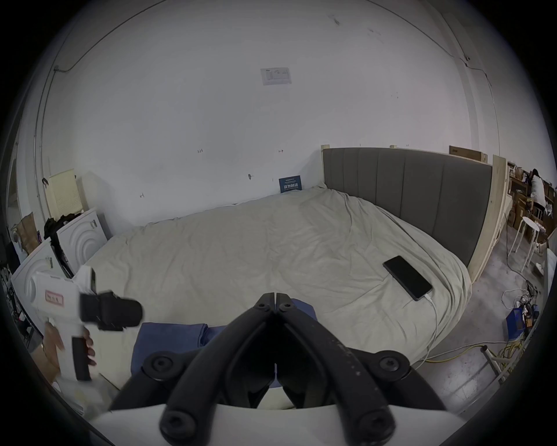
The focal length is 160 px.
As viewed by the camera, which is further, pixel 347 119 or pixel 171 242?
pixel 347 119

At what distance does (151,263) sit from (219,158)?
2.891 ft

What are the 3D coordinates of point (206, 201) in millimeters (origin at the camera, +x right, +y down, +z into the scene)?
(-574, -175, 1233)

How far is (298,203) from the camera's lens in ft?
3.106

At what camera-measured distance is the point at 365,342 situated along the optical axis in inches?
9.38

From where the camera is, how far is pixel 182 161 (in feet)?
3.540

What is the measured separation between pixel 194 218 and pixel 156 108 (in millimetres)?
982

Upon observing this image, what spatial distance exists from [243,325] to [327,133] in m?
1.437

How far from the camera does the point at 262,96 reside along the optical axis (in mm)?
1003

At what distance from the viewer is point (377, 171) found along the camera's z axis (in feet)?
1.998

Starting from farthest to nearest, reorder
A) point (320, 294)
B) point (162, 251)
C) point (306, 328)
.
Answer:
point (162, 251), point (320, 294), point (306, 328)

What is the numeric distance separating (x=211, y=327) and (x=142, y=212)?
4.568 ft

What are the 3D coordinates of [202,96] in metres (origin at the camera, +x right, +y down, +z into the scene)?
(-0.579, -0.958, 0.912)

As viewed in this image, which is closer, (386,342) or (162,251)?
(386,342)

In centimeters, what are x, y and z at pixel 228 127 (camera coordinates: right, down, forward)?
(-37.5, -71.2, 105.6)

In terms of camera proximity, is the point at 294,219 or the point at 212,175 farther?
the point at 212,175

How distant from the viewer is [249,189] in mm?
1263

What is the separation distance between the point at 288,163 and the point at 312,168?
7.93 inches

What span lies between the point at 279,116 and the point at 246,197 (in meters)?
0.690

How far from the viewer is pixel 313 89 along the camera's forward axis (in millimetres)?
1027

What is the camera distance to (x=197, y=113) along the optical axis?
0.961 metres

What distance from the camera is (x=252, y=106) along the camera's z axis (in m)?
1.022

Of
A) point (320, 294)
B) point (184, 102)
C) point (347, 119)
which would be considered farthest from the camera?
point (347, 119)
